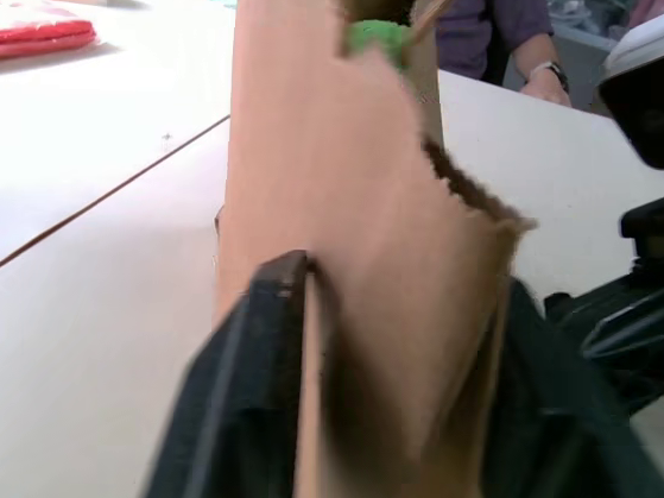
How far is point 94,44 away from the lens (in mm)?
445

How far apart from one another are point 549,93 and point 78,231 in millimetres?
884

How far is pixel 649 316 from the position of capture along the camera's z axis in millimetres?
117

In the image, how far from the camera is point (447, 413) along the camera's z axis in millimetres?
67

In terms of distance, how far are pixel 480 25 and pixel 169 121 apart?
830 mm

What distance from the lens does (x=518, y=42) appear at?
3.235 feet

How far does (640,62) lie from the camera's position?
14.5 centimetres

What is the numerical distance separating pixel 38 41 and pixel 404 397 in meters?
0.469

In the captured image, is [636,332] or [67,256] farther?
[67,256]

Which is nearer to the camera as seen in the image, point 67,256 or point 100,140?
point 67,256

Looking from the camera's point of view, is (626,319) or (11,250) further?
(11,250)

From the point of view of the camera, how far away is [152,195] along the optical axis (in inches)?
10.92

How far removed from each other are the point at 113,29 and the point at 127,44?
0.163ft

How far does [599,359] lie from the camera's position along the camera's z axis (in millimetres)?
111

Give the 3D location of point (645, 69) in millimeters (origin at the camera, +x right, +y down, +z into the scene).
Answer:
(98, -56, 145)

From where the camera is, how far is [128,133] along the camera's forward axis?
1.070 ft

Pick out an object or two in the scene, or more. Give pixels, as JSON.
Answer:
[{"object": "green plush toy", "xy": [375, 38]}]

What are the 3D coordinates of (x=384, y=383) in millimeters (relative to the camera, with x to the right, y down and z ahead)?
(8, 20, 69)
